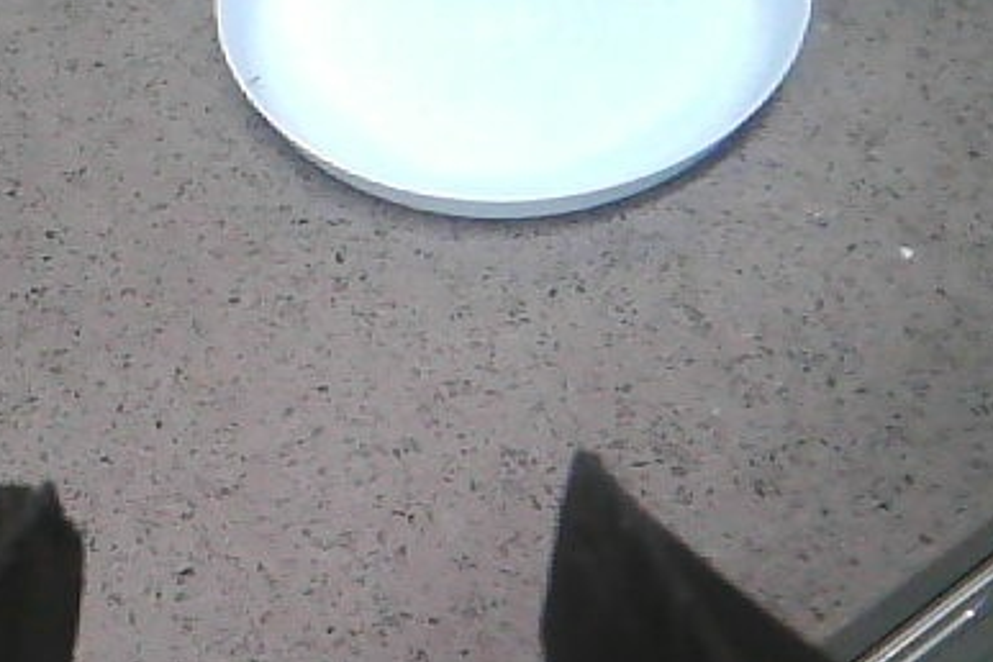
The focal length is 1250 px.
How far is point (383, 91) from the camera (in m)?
0.393
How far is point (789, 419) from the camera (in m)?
0.321
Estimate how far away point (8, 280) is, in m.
0.371
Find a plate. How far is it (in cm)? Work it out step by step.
Location: (506, 6)
Edge pixels: (216, 7), (809, 7)
Apparent size = 809 - 216 = 593 px
Actual size: about 18.1 cm
Distance = focal length * actual size / apparent size = 1250 * 18.1 / 593 = 38.2 cm
